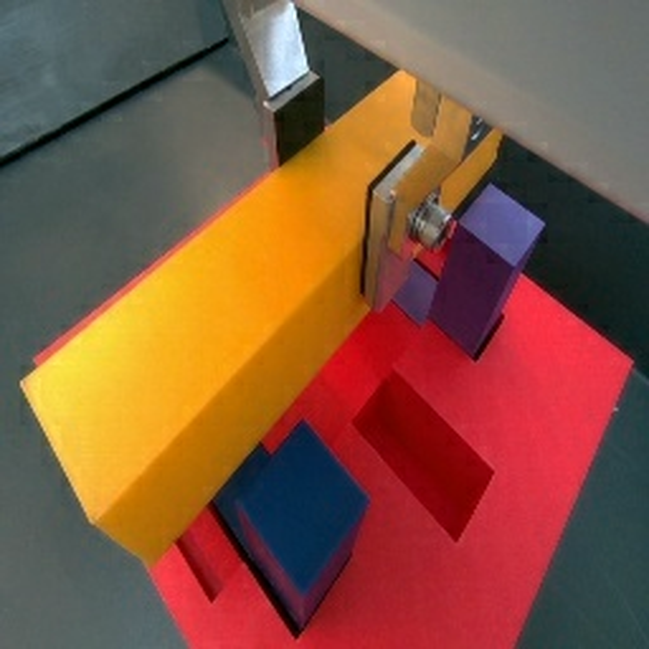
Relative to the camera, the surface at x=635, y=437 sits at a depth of 25.6 cm.
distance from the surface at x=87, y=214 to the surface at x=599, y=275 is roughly 39.2 cm
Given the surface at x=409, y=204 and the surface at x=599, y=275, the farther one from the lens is the surface at x=599, y=275.
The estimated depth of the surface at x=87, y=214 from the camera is 32.7 cm.
